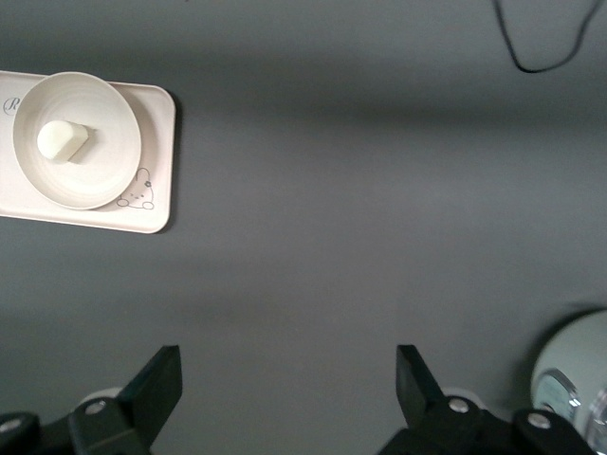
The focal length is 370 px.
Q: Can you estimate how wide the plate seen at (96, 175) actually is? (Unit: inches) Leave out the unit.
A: 7.8
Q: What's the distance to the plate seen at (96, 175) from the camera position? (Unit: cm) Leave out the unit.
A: 57.2
